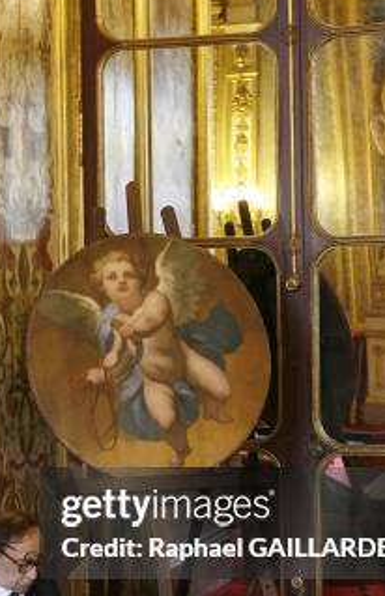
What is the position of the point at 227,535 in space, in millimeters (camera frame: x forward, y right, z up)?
(5593, 119, -816)

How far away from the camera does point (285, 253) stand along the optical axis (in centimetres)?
567

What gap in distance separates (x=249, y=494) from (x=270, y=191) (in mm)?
1055

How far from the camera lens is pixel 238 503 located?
555 cm

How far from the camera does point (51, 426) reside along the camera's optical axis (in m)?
5.11

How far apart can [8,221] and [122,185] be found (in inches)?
21.8

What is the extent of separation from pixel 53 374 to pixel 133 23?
1.44 metres

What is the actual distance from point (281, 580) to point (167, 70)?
185 cm

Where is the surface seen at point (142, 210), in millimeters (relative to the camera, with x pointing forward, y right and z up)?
(5814, -177, 313)

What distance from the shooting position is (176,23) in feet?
19.0

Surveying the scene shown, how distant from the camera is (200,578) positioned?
5676 mm

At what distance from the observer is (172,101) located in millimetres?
5810

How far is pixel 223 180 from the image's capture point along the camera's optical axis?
5.77 meters

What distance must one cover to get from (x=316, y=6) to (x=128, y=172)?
0.89 meters

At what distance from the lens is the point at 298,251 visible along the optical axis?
5.64 metres

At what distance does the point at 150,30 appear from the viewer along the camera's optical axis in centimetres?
584

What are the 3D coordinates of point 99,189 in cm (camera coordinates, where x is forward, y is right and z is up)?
(589, -33, 39)

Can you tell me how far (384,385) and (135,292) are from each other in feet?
3.33
